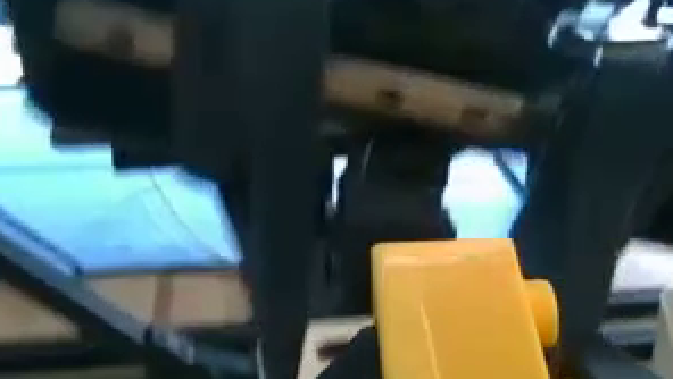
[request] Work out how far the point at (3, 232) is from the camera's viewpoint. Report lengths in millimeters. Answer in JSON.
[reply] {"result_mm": 453}
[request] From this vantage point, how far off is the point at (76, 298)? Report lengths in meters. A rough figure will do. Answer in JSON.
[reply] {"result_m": 0.47}
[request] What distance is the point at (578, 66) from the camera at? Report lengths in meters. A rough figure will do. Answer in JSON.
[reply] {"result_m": 0.16}
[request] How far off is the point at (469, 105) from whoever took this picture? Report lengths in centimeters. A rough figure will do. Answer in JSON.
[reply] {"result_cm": 16}
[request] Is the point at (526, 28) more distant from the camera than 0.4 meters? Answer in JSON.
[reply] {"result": false}
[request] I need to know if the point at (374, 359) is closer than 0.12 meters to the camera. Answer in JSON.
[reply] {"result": true}
